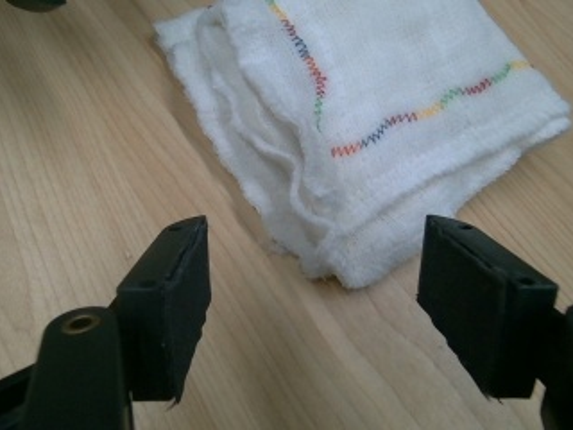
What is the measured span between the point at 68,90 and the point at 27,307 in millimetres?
90

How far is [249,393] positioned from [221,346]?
1.8 centimetres

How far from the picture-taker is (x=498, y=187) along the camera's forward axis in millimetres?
177

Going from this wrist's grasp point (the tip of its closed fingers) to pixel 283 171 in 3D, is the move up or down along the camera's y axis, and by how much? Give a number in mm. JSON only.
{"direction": "up", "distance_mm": 23}

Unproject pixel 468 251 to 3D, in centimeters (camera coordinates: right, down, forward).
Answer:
(3.7, 0.8, 8.0)

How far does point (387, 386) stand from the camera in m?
0.137

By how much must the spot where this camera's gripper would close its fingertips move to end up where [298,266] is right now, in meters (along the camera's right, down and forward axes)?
(-0.003, 0.013, 0.037)

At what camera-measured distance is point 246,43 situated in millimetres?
151

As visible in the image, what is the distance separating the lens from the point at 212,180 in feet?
0.516

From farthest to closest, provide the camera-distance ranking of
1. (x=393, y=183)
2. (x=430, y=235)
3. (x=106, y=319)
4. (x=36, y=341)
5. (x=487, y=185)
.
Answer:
(x=487, y=185)
(x=393, y=183)
(x=36, y=341)
(x=430, y=235)
(x=106, y=319)

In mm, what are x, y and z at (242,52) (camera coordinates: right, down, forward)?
(-17, -62, 149)

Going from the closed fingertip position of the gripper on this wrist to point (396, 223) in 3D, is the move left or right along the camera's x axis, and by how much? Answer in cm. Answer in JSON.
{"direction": "right", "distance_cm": 3.5}

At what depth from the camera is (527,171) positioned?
183mm

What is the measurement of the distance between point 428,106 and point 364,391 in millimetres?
119

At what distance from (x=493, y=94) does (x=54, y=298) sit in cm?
19.7

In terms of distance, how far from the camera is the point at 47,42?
0.170 metres

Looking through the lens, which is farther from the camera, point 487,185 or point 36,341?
point 487,185

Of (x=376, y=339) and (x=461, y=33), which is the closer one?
(x=376, y=339)

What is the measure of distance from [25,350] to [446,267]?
0.428 ft

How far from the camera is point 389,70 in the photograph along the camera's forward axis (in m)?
0.171

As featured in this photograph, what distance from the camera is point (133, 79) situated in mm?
170

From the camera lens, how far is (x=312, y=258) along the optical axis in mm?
144

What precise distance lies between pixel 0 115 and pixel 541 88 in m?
0.233

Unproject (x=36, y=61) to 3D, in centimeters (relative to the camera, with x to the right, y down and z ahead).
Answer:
(-10.8, -6.6, 16.6)

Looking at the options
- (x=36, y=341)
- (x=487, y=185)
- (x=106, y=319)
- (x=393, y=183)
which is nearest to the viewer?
(x=106, y=319)

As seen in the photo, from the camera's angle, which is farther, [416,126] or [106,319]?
[416,126]

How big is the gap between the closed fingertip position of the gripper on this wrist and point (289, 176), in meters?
0.043
